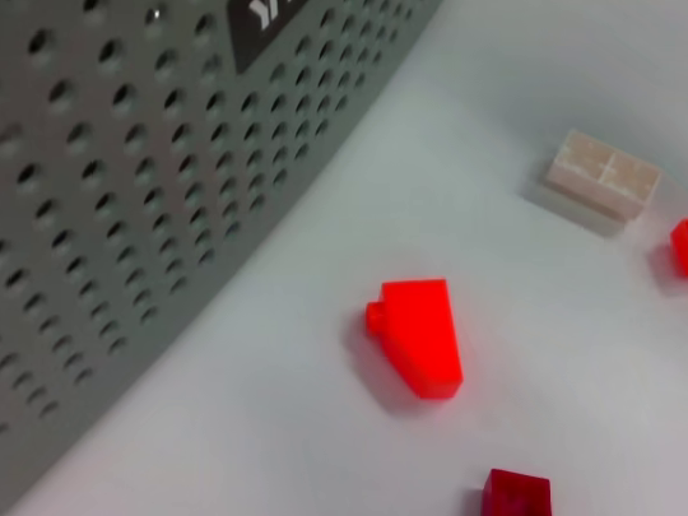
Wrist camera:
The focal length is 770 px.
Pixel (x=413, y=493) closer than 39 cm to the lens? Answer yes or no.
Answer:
yes
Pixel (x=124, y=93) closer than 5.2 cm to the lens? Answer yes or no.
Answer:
no
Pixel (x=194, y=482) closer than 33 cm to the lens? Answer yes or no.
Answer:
yes
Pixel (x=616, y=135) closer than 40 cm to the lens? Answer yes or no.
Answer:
yes
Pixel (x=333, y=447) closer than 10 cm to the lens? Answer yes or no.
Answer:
no
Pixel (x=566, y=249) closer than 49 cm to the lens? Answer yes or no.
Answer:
yes
